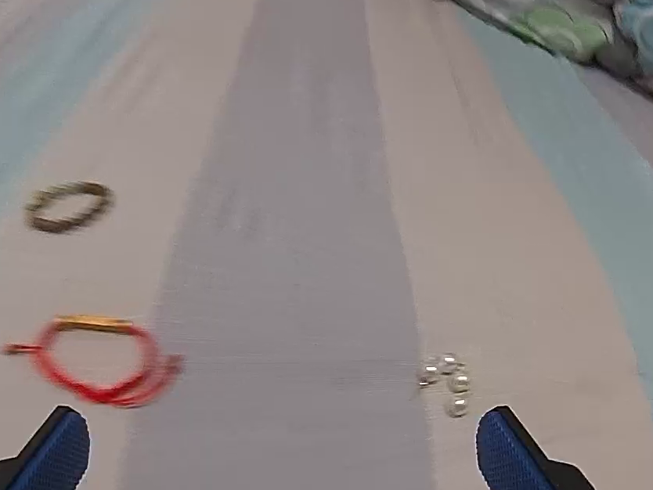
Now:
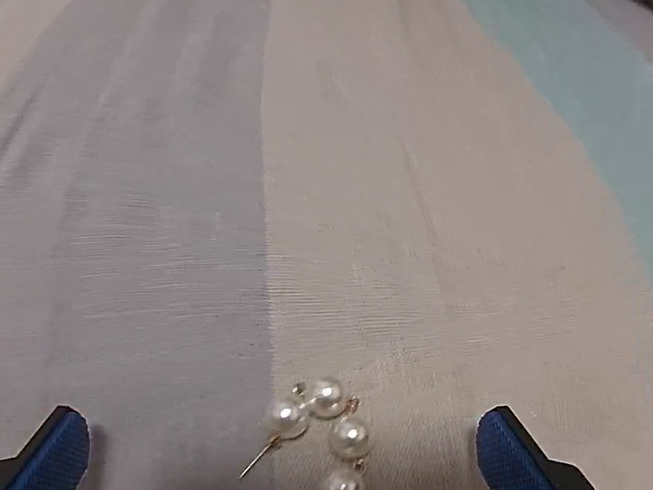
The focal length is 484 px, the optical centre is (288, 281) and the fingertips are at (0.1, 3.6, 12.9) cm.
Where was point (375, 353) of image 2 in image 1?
[470, 344]
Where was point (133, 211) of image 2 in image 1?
[333, 265]
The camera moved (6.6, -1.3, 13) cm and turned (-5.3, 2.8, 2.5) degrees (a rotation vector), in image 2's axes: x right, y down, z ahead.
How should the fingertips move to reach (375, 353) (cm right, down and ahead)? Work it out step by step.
In image 1: (470, 344)
Lens distortion: too large to triangulate
Depth by eye ~ 13.5 cm
Right of the camera = (x - centre x) * depth / focal length = (375 - 288) * 13.5 / 484 = 2.4 cm
Down from the camera = (y - centre y) * depth / focal length = (353 - 281) * 13.5 / 484 = 2.0 cm
From the fingertips = (right, down, depth) - fingertips = (2.4, 2.0, 13.5) - (0.1, 3.6, 12.9) = (2.3, -1.6, 0.6) cm
Between the fingers? maybe
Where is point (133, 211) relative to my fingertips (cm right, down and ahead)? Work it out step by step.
In image 1: (333, 265)
Lens distortion: small
Corrected for the turn = (333, 265) rotated by (5.3, -2.8, -2.5) degrees = (308, 219)
Parallax in x = 308 - 133 = 175 px
Pixels from centre = 308 - 288 = 20 px
Depth = (focal length * move right - pixels from centre * move ahead) / parallax = (484 * 6.6 - 20 * 13) / 175 = (3194.4 - 260) / 175 = 2934.4 / 175 = 16.8 cm
Right of the camera ~ -5.6 cm
Down from the camera ~ -2.5 cm
From the fingertips = (right, down, depth) - fingertips = (-5.6, -2.5, 16.8) - (0.1, 3.6, 12.9) = (-5.7, -6.1, 3.9) cm
Between the fingers? no
